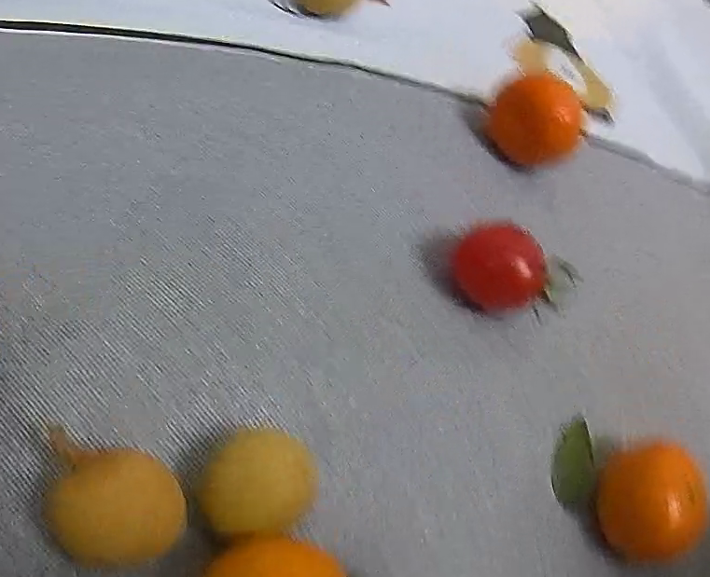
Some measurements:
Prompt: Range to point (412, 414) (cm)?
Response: 19.8 cm.

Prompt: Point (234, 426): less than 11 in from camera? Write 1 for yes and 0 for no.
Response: 1

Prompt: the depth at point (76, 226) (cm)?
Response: 19.1 cm.

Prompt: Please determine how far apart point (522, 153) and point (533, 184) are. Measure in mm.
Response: 16 mm.

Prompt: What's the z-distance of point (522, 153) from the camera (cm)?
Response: 26.6 cm.

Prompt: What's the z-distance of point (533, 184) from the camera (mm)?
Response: 276 mm.

